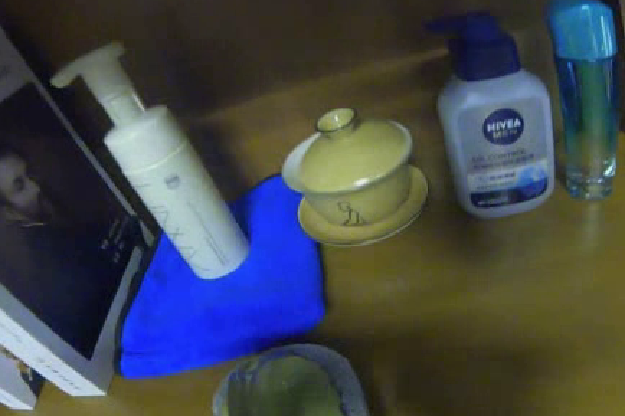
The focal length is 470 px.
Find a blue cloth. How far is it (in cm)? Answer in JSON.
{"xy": [200, 323], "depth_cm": 26.6}
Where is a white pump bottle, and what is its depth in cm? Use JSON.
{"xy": [150, 146], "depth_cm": 24.5}
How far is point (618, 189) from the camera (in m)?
0.23
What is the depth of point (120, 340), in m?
0.29
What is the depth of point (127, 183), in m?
0.37
